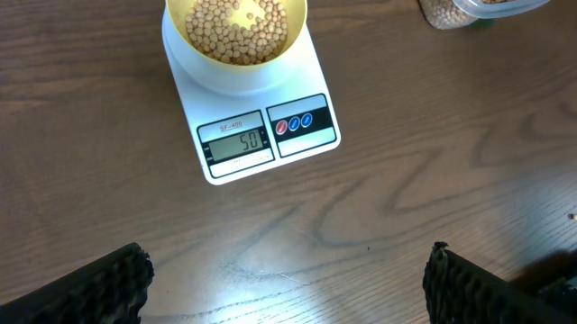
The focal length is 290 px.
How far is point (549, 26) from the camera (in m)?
0.427
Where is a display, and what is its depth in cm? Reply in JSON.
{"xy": [227, 148], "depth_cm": 29.9}
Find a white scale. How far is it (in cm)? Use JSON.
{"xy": [267, 129], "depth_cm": 30.8}
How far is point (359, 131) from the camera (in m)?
0.350
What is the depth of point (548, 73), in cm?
41.8
